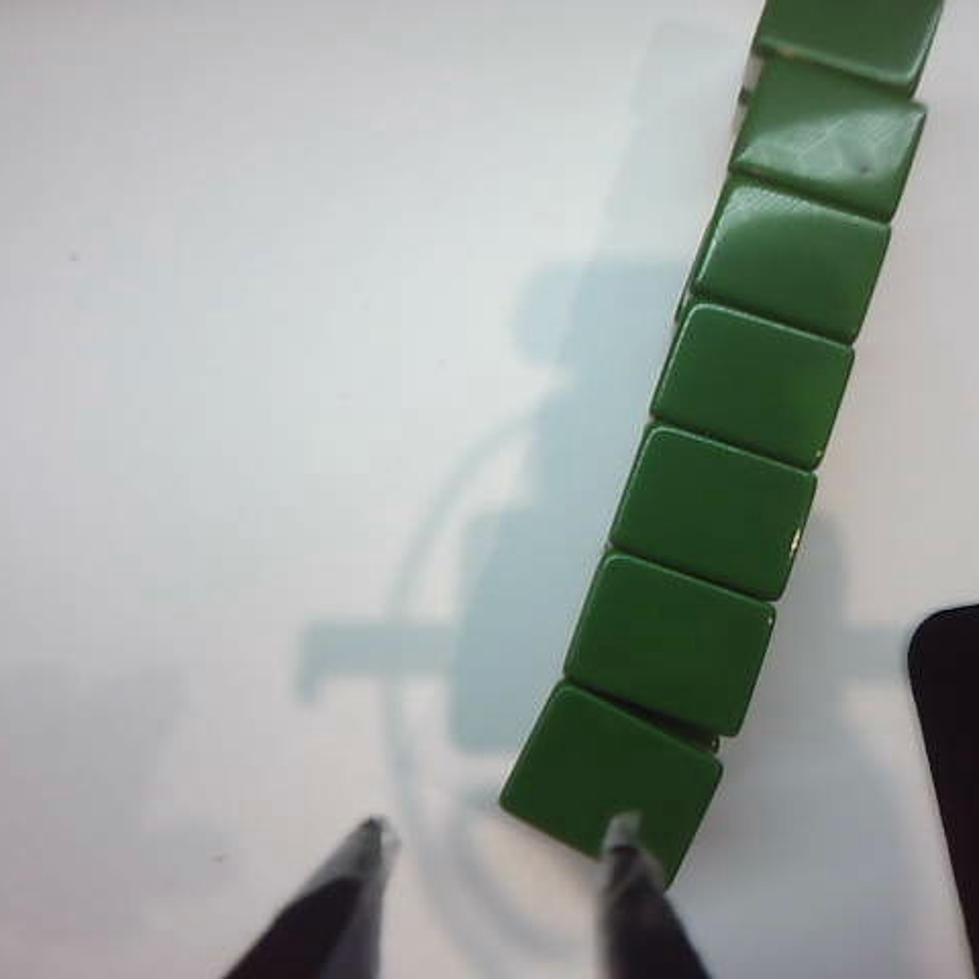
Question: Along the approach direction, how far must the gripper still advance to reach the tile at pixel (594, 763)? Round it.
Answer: 0.09 meters

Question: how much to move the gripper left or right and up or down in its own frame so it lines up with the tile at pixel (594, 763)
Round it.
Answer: 0.01 meters right, then 0.08 meters down

